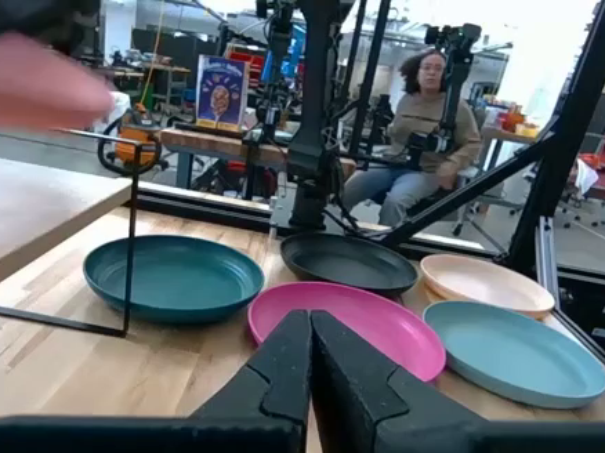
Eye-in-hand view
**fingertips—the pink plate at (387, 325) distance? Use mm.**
424 mm

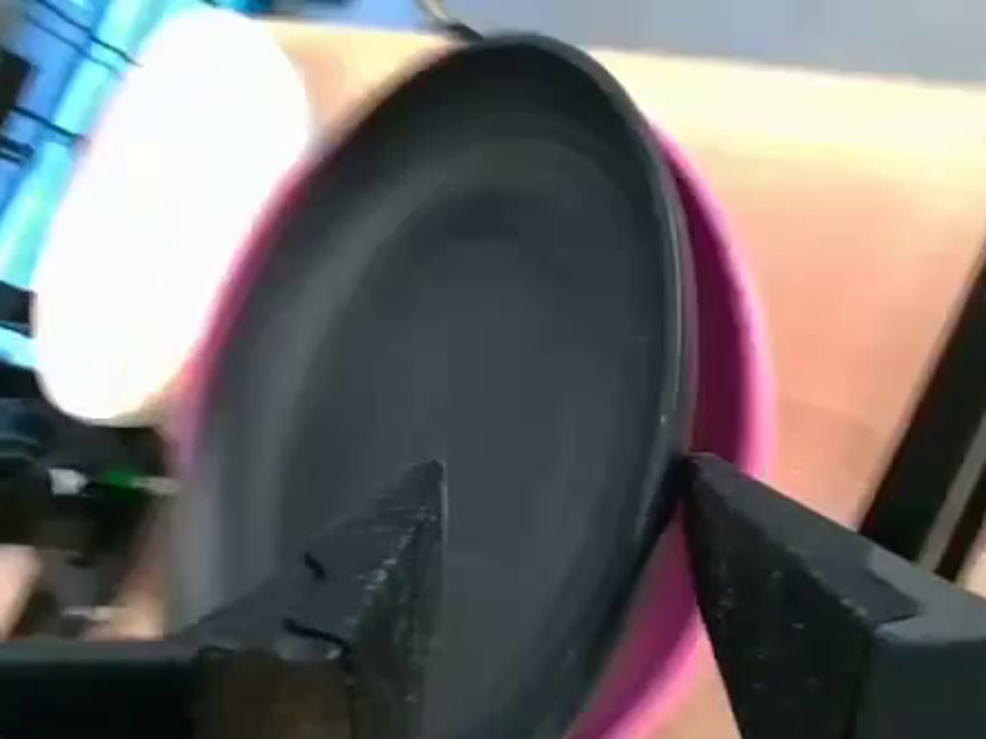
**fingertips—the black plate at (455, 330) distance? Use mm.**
97 mm

